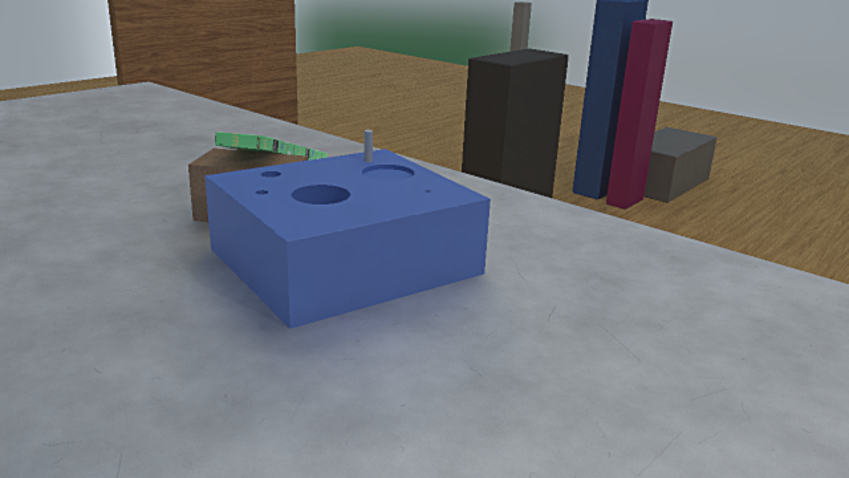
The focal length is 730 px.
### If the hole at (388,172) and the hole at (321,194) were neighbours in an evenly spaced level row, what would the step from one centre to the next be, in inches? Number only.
2.8

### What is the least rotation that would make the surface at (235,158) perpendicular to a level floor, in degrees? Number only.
90

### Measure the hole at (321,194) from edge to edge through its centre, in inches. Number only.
1.6

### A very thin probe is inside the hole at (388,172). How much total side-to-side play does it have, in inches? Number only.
1.6

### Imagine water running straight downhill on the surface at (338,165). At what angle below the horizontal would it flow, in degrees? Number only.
0

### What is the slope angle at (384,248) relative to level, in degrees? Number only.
90

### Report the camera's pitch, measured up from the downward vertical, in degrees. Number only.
67

